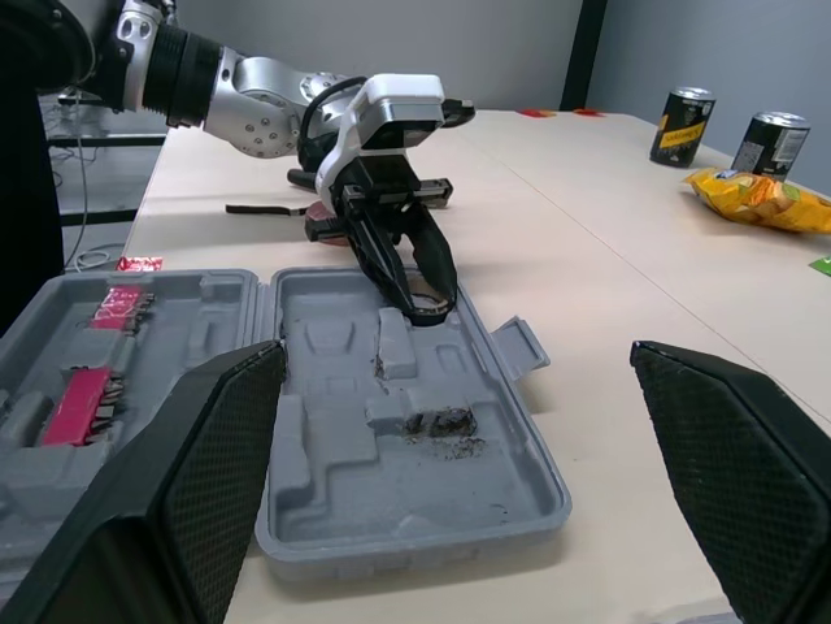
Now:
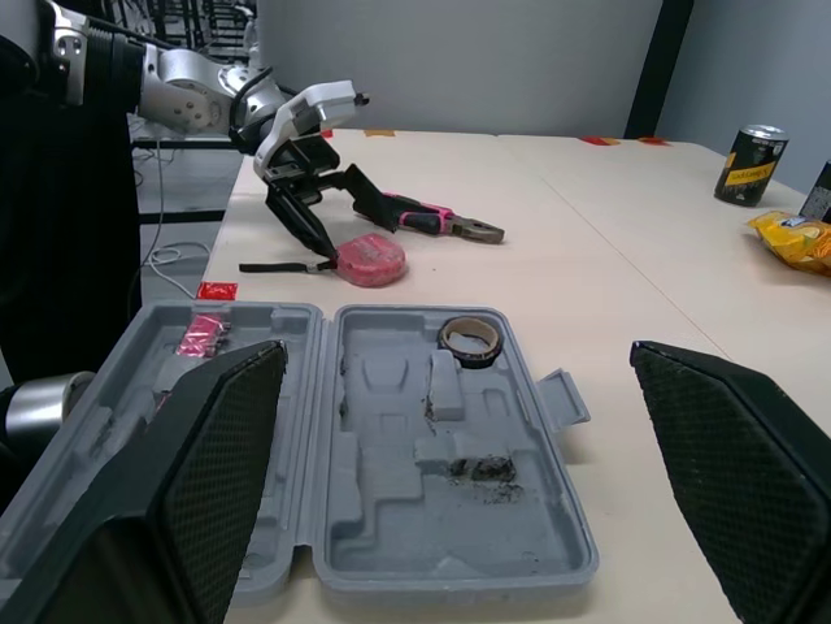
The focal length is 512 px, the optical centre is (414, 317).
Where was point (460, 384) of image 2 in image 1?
[411, 341]
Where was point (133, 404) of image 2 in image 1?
[36, 386]
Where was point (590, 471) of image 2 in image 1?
[555, 417]
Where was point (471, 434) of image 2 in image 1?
[427, 390]
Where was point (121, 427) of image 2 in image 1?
[21, 410]
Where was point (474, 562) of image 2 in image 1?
[439, 519]
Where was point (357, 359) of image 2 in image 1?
[299, 324]
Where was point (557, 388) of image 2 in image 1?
[514, 336]
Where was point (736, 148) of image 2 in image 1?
[668, 110]
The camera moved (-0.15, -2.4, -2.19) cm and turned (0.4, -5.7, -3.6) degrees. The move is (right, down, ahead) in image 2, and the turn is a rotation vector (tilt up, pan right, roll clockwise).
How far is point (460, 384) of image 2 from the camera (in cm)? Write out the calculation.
Same point in image 1: (411, 341)
Lens distortion: small
Corrected for the turn = (411, 341) rotated by (-0.4, 5.7, 3.6) degrees = (460, 346)
Disparity in y = 346 - 384 = -38 px
Pixels from centre = 346 - 317 = 29 px
Depth = (focal length * move down - pixels from centre * move ahead) / disparity = (512 * (-2.4) - 29 * (-2.19)) / (-38) = (-1228.8 - (-63.51)) / (-38) = -1165.29 / (-38) = 30.7 cm
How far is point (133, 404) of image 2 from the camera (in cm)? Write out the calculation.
Same point in image 1: (36, 386)
Lens distortion: small
Corrected for the turn = (36, 386) rotated by (-0.4, 5.7, 3.6) degrees = (106, 364)
Disparity in y = 364 - 404 = -40 px
Pixels from centre = 364 - 317 = 47 px
Depth = (focal length * move down - pixels from centre * move ahead) / disparity = (512 * (-2.4) - 47 * (-2.19)) / (-40) = (-1228.8 - (-102.93)) / (-40) = -1125.87 / (-40) = 28.1 cm
